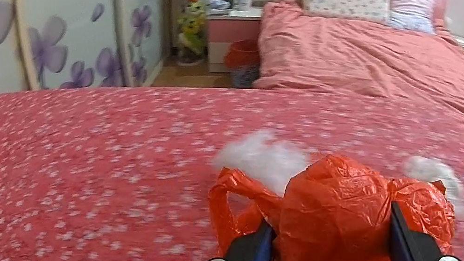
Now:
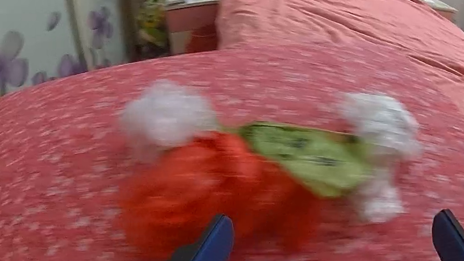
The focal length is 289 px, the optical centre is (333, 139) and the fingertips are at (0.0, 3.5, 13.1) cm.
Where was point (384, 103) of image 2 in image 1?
[441, 170]
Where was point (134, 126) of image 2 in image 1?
[233, 169]
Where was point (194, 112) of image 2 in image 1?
[295, 167]
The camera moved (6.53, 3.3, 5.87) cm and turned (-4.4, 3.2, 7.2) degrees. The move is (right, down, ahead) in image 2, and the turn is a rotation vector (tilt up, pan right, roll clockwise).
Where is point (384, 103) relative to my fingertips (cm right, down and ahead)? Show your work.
Same point in image 1: (441, 170)
Lens distortion: too large to triangulate
Depth by eye ≈ 27.8 cm
Right of the camera = (x - centre x) · depth / focal length = (384 - 333) · 27.8 / 289 = 4.9 cm
Down from the camera = (y - centre y) · depth / focal length = (103 - 139) · 27.8 / 289 = -3.5 cm
From the fingertips = (right, down, depth) - fingertips = (4.9, -3.5, 27.8) - (0.0, 3.5, 13.1) = (4.9, -7.0, 14.7) cm
Is that point where the fingertips would close? no
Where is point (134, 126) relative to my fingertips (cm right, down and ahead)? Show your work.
Same point in image 1: (233, 169)
Lens distortion: too large to triangulate
Depth by eye ≈ 20.5 cm
Right of the camera ≈ -17.1 cm
Down from the camera ≈ -1.1 cm
From the fingertips = (right, down, depth) - fingertips = (-17.1, -1.1, 20.5) - (0.0, 3.5, 13.1) = (-17.1, -4.6, 7.4) cm
Is that point where the fingertips would close? no
